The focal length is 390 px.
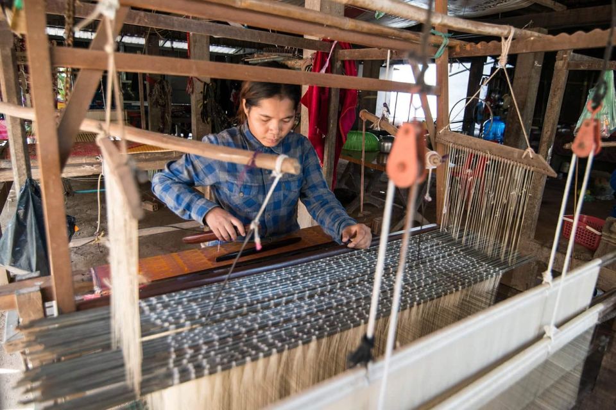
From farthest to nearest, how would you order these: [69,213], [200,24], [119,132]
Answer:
[69,213] → [200,24] → [119,132]

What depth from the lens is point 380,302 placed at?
4.03ft

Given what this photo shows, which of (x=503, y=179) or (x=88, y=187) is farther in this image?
(x=88, y=187)

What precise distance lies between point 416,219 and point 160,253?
10.7 ft

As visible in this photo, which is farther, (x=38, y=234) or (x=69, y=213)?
(x=69, y=213)

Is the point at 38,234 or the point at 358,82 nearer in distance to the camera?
the point at 358,82

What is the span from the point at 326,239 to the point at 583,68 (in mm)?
2518

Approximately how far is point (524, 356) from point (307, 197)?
126 cm

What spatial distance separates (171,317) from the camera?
1060mm

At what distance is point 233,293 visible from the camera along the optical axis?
3.99 ft

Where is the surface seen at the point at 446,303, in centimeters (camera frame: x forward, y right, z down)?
(138, 49, 35)

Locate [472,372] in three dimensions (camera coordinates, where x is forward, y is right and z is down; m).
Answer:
(1.11, 0.47, 0.48)

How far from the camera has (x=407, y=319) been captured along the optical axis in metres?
1.30

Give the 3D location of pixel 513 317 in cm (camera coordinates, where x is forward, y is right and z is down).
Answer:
(113, 60, 33)

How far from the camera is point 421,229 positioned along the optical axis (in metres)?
1.83

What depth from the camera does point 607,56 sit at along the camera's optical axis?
0.86 m

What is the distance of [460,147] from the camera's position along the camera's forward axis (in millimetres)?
1801

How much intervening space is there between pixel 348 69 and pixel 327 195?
125cm

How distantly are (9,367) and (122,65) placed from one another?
2.61 meters

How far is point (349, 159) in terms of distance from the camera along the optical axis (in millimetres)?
5469

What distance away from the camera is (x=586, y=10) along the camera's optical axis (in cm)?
504

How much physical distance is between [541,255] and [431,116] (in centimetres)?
155

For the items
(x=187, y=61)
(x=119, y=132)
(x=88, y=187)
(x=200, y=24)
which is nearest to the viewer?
(x=119, y=132)
